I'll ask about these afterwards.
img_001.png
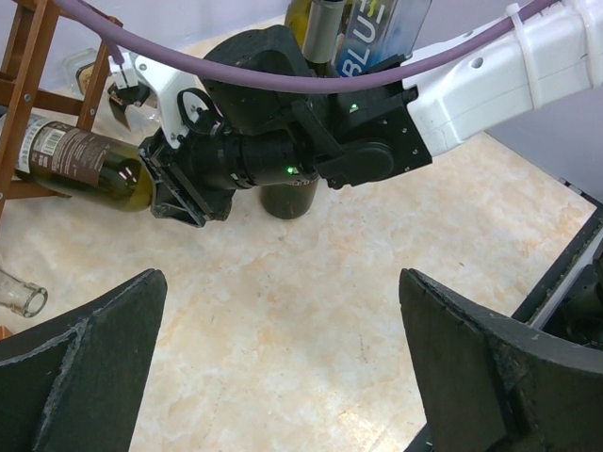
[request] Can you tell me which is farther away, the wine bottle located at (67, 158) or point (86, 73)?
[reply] Point (86, 73).
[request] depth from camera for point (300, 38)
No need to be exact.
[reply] Approx. 50 cm.
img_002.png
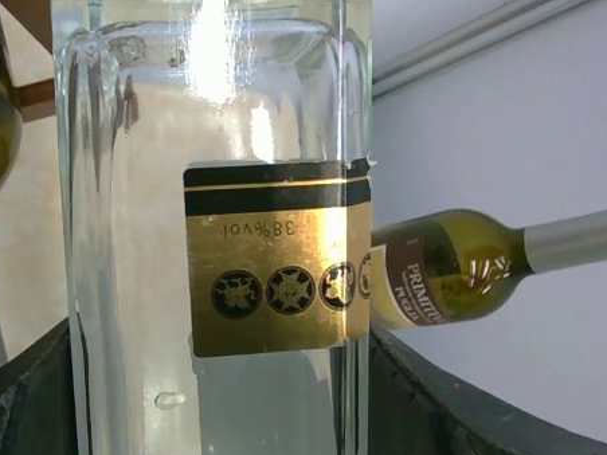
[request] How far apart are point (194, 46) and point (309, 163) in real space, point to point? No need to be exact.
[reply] Approx. 3 cm.
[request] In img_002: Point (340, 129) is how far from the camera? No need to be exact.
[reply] Approx. 11 cm.
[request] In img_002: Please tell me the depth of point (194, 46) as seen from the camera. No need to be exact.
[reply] Approx. 10 cm.
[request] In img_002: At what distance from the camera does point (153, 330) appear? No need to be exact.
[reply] Approx. 10 cm.
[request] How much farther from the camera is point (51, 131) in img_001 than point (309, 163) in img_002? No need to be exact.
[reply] 30 cm.
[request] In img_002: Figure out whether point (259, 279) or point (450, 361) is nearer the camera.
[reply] Point (259, 279).
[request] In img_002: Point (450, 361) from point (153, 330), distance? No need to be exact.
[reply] Approx. 61 cm.
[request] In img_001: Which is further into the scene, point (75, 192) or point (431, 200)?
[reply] Point (431, 200).
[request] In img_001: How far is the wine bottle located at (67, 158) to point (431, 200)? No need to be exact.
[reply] Approx. 49 cm.
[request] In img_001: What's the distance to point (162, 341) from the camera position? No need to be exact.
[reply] Approx. 43 cm.
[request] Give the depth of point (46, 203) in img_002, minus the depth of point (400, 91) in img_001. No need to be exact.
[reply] 9 cm.
